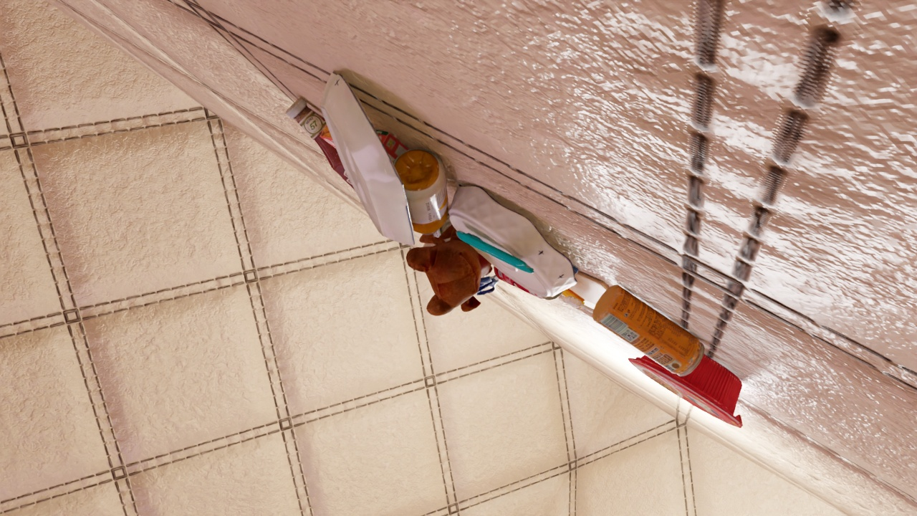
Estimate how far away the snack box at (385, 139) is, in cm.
91.9
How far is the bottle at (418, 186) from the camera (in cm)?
86.7
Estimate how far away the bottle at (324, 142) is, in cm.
103.6
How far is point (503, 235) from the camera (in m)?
0.861
